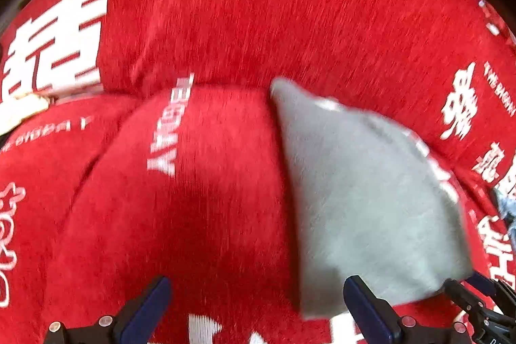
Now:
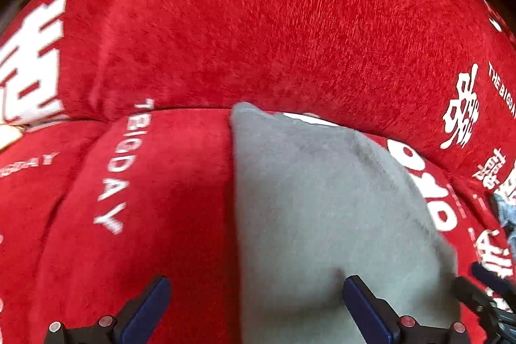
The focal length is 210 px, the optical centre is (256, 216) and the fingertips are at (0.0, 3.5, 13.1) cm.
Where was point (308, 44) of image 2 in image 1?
[333, 41]
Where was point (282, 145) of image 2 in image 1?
[322, 124]
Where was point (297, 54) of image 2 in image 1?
[324, 48]
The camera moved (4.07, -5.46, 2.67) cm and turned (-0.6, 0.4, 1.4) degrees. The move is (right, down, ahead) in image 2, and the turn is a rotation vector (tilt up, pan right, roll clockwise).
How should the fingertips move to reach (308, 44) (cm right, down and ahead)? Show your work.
Same point in image 1: (333, 41)
Lens distortion: too large to triangulate
Depth ≈ 17.4 cm
Right of the camera ≈ 5.9 cm
Down from the camera ≈ -19.4 cm
From the fingertips = (right, down, depth) − fingertips = (5.9, -19.4, 17.4) − (0.0, 3.5, 13.1) = (5.9, -22.9, 4.3) cm
Would closing now pinch that exact spot? no
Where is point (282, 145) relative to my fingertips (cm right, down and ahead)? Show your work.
Same point in image 1: (322, 124)
Lens distortion: too large to triangulate
Depth ≈ 18.3 cm
Right of the camera ≈ 2.4 cm
Down from the camera ≈ -6.4 cm
From the fingertips = (right, down, depth) − fingertips = (2.4, -6.4, 18.3) − (0.0, 3.5, 13.1) = (2.4, -9.9, 5.2) cm
Would closing now pinch that exact spot? no
